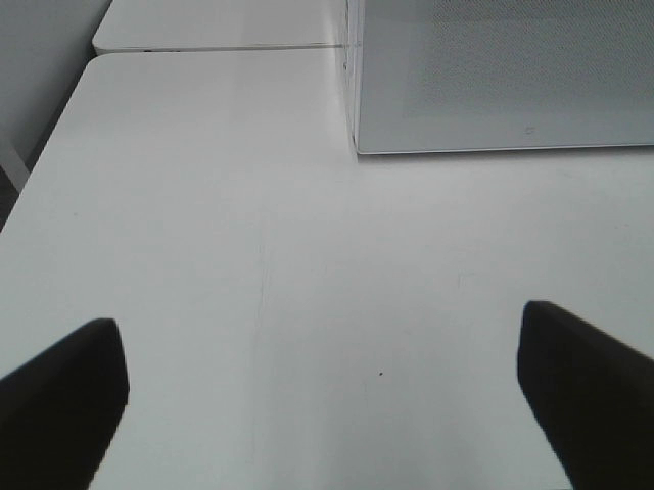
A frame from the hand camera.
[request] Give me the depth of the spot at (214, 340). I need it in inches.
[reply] 15.9
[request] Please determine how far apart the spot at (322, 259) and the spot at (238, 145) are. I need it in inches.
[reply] 7.4
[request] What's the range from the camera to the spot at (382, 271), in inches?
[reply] 17.6
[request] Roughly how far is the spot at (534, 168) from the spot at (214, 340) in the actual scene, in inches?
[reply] 14.3
